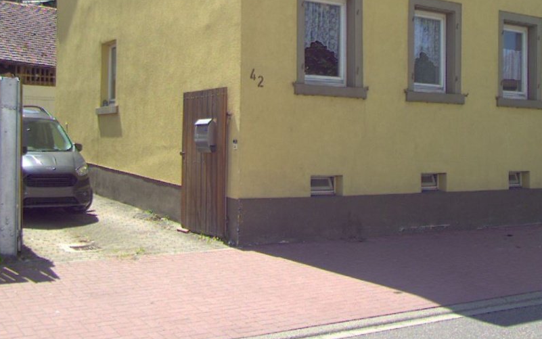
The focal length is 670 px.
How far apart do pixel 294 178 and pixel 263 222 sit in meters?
0.77

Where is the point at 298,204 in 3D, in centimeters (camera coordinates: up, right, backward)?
(-47, 38, -957)

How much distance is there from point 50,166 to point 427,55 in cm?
649

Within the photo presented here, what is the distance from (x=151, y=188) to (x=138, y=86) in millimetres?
1799

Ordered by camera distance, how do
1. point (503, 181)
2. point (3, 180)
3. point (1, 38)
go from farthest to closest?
point (1, 38) → point (503, 181) → point (3, 180)

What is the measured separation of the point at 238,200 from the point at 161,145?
240 cm

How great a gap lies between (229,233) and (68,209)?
363cm

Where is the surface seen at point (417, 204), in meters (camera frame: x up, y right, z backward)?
(-0.52, 2.32, -10.79)

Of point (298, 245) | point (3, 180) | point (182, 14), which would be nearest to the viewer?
point (3, 180)

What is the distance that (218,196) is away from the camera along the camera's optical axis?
30.1 feet

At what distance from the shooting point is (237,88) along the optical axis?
29.4 feet

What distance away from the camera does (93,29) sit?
13523 mm

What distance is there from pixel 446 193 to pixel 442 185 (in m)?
0.13

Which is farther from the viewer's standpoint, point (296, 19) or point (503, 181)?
point (503, 181)

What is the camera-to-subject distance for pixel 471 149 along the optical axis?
11.6 meters

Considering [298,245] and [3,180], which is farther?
[298,245]

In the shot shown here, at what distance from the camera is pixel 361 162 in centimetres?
1024

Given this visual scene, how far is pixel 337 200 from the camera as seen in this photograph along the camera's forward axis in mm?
9964

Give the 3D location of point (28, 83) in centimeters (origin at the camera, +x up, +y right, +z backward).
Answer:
(245, -721, -1925)

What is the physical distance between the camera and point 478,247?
9.43 metres

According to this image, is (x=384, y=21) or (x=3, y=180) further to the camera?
(x=384, y=21)

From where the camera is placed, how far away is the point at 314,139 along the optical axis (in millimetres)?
9707

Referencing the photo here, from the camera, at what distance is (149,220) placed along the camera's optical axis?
1033 cm
